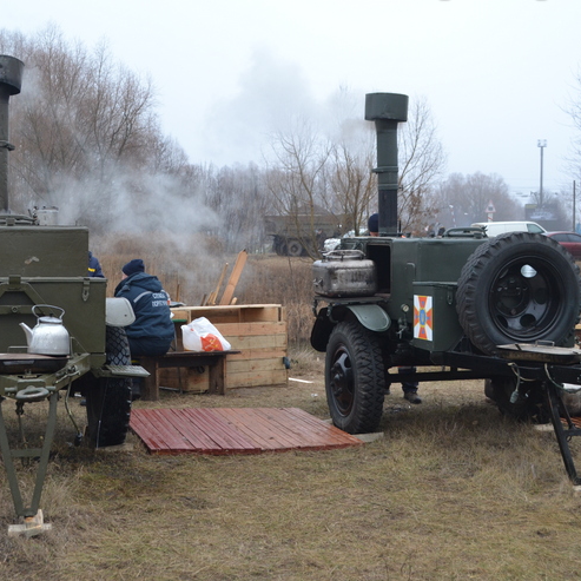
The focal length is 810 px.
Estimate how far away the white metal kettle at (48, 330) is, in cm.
450.4
